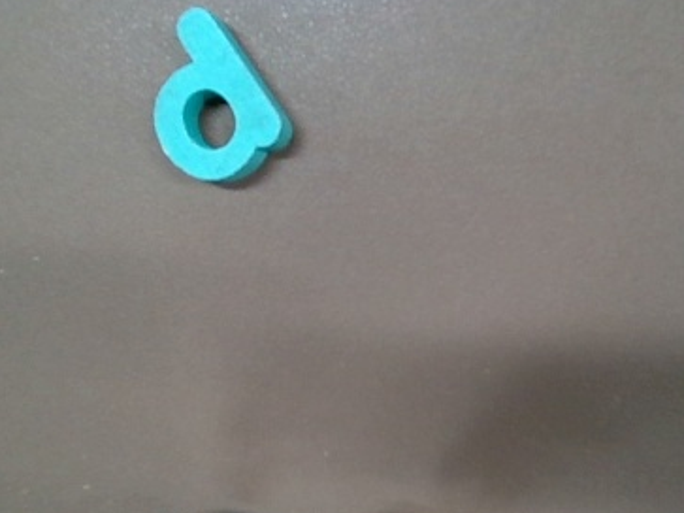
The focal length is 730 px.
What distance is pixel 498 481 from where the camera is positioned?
0.502 ft

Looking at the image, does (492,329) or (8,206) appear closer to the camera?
(492,329)

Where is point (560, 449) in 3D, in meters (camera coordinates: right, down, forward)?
(0.046, 0.041, 0.150)

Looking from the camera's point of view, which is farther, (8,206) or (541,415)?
(8,206)

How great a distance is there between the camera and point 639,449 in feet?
0.48

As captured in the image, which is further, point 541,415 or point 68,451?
point 68,451

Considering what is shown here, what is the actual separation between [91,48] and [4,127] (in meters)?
0.03

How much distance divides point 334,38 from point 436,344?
0.219ft

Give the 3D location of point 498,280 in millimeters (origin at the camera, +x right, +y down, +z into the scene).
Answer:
(32, 5, 150)

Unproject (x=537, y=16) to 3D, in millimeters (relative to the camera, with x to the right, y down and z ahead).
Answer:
(38, -47, 144)

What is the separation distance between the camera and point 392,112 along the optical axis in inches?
5.96

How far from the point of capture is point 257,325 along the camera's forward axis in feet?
0.53

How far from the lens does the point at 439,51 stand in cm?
14.8

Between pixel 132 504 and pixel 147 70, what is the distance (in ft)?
0.33

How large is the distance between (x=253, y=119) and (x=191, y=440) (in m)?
0.07

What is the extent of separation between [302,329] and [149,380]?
39mm

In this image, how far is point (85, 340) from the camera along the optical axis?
0.559ft

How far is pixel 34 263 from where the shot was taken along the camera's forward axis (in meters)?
0.17

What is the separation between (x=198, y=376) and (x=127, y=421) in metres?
0.02

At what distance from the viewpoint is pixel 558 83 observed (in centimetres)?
14.4

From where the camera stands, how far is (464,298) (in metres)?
0.15
